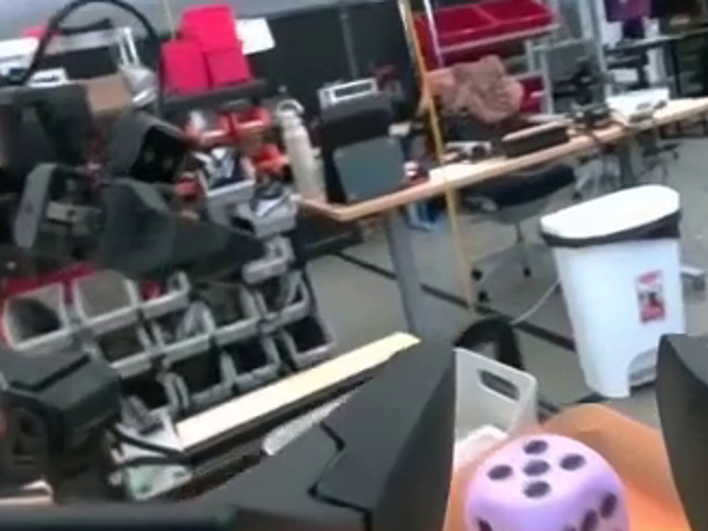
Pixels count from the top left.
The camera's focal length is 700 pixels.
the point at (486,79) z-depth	10.5 ft
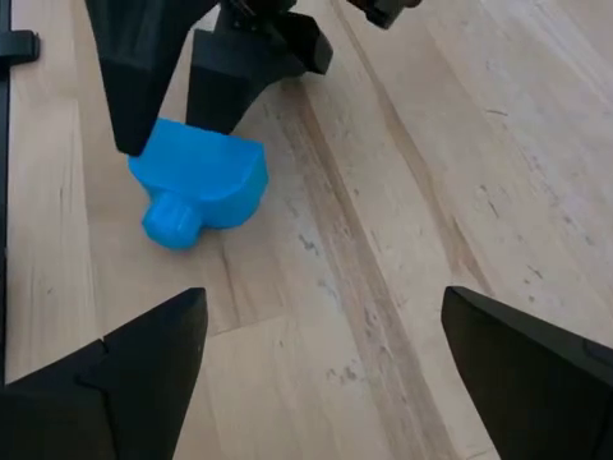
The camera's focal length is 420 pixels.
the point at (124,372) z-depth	0.2 ft
